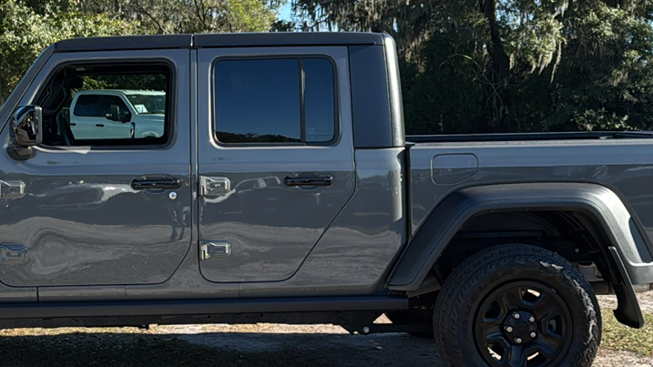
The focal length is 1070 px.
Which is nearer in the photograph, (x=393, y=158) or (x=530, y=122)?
(x=393, y=158)

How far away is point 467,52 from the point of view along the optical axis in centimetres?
4032

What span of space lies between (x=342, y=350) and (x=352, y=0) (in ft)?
109

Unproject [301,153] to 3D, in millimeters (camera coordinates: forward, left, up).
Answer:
(5481, 129, 154)

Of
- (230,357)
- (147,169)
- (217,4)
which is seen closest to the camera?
(147,169)

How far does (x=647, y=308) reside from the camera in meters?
8.54

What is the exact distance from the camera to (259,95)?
557cm

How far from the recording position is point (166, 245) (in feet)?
17.6

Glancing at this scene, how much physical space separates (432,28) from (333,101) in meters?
34.2

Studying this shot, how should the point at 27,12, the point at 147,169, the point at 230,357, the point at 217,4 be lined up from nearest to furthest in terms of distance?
the point at 147,169
the point at 230,357
the point at 27,12
the point at 217,4

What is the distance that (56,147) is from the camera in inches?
212

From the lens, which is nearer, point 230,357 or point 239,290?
point 239,290

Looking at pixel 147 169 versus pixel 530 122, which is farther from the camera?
pixel 530 122

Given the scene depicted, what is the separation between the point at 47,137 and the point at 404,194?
1859mm

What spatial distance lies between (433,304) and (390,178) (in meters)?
0.85

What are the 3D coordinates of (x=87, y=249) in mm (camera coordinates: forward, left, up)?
(5332, 1207, -333)

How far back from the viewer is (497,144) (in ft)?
18.9

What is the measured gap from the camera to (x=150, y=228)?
536cm

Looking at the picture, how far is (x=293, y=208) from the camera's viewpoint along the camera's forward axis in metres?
5.43

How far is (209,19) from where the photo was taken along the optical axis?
135 ft

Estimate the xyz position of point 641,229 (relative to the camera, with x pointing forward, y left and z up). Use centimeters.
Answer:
(569, -161, -23)

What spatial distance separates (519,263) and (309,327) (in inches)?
101

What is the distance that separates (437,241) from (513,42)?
31.4 meters
